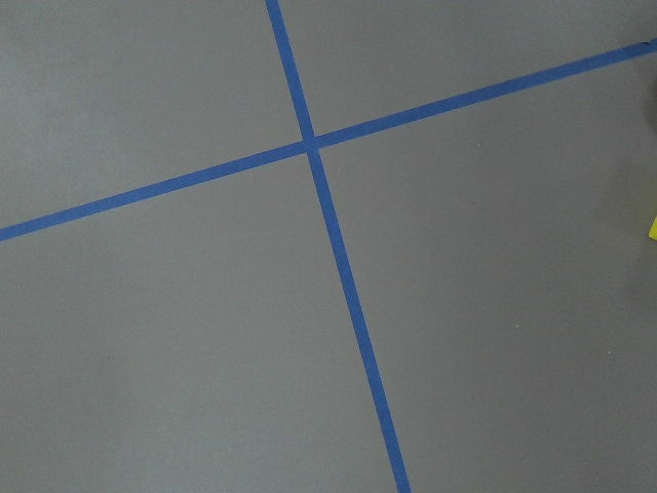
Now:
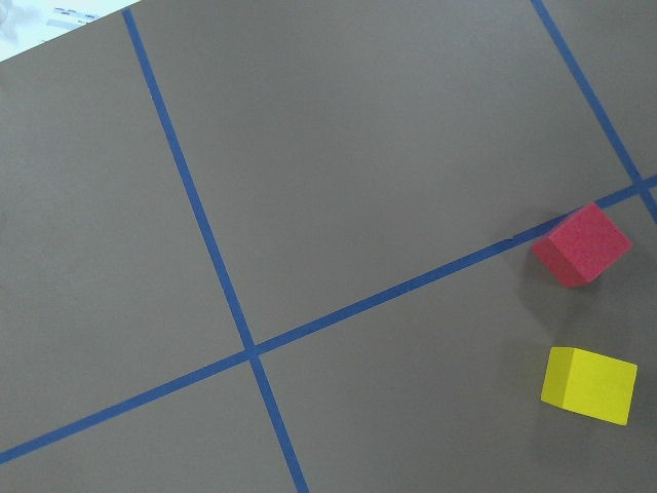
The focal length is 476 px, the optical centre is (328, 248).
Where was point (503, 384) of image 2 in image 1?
[606, 214]
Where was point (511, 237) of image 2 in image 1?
[649, 41]
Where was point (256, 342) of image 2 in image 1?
[317, 134]
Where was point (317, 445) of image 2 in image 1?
[376, 256]
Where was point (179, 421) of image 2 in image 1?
[219, 212]
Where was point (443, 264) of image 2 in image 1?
[559, 64]
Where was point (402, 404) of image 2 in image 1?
[482, 222]
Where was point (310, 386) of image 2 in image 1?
[376, 191]
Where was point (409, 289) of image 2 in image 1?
[511, 89]
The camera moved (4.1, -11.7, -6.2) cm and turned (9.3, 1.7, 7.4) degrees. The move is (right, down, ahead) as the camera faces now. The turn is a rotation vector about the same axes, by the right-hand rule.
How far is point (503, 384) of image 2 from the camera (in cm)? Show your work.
Same point in image 1: (606, 214)
Lens distortion: small
Corrected for the turn = (606, 214) rotated by (-9.3, -1.7, -7.4) degrees = (585, 257)
Parallax in y = 257 - 384 = -127 px
Pixels from centre = 257 - 248 = 9 px
Depth = (focal length × move down - pixels from centre × move ahead) / parallax = (476 × (-11.7) - 9 × (-6.2)) / (-127) = (-5569.2 - (-55.8)) / (-127) = -5513.4 / (-127) = 43.4 cm
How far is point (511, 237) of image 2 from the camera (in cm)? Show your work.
Same point in image 1: (649, 41)
Lens distortion: small
Corrected for the turn = (649, 41) rotated by (-9.3, -1.7, -7.4) degrees = (589, 95)
Parallax in y = 95 - 237 = -142 px
Pixels from centre = 95 - 248 = -153 px
Depth = (focal length × move down - pixels from centre × move ahead) / parallax = (476 × (-11.7) - (-153) × (-6.2)) / (-142) = (-5569.2 - 948.6) / (-142) = -6517.8 / (-142) = 45.9 cm
